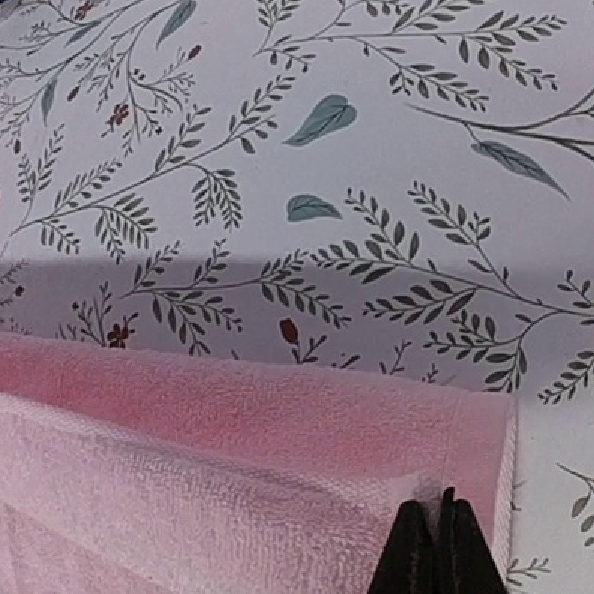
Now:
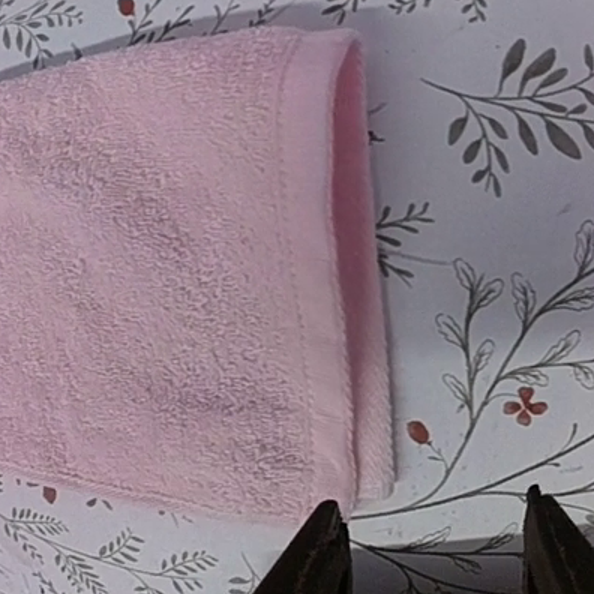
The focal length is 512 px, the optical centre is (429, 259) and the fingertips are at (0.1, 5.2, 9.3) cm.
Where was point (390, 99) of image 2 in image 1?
[530, 478]
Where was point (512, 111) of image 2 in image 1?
out of view
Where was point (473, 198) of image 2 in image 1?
[583, 557]
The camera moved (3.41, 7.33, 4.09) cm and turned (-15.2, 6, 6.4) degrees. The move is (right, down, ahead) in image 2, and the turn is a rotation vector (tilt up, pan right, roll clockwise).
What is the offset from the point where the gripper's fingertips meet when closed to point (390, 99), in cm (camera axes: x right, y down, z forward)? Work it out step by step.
Same point in image 1: (530, 478)
Lens distortion: too large to triangulate
Depth ≈ 14.3 cm
Right of the camera = (x - centre x) × depth / focal length = (390 - 429) × 14.3 / 512 = -1.1 cm
Down from the camera = (y - centre y) × depth / focal length = (99 - 259) × 14.3 / 512 = -4.5 cm
From the fingertips = (right, down, depth) - fingertips = (-1.1, -4.5, 14.3) - (0.1, 5.2, 9.3) = (-1.2, -9.7, 5.0) cm
Between the fingers? no
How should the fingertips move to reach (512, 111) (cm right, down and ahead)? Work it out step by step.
Same point in image 1: out of view, so can't triangulate
Depth ≈ 14.3 cm
Right of the camera ≈ 2.4 cm
Down from the camera ≈ -4.3 cm
From the fingertips = (right, down, depth) - fingertips = (2.4, -4.3, 14.3) - (0.1, 5.2, 9.3) = (2.3, -9.5, 5.0) cm
Between the fingers? no
